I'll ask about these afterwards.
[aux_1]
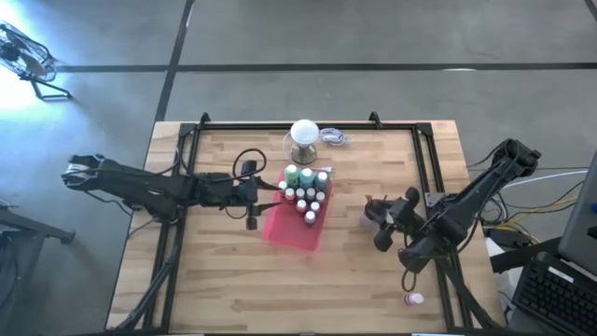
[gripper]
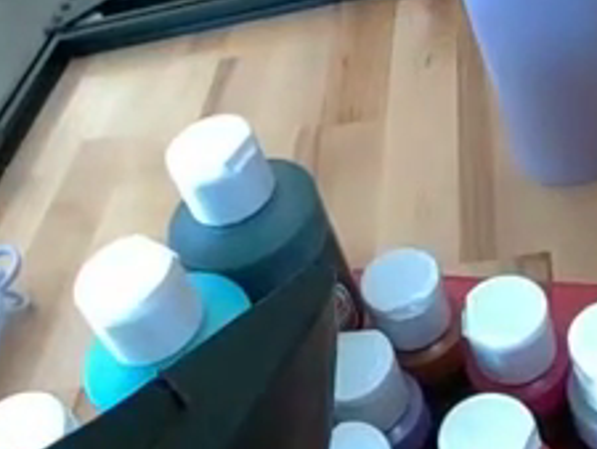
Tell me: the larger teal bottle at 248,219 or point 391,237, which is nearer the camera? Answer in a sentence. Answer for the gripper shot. Looking at the larger teal bottle at 248,219 and point 391,237, the camera sits closer to the larger teal bottle at 248,219.
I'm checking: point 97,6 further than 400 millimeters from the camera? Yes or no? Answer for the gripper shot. yes
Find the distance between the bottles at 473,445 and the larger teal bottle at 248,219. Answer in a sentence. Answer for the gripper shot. The segment joining the bottles at 473,445 and the larger teal bottle at 248,219 has a length of 93 millimeters.
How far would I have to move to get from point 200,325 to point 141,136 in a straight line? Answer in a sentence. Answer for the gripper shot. Point 141,136 lies at a distance from point 200,325 of about 370 millimeters.
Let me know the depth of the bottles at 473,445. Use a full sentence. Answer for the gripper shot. The camera's distance to the bottles at 473,445 comes out to 230 millimeters.
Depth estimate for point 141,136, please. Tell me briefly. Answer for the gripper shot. Point 141,136 has a depth from the camera of 590 millimeters.
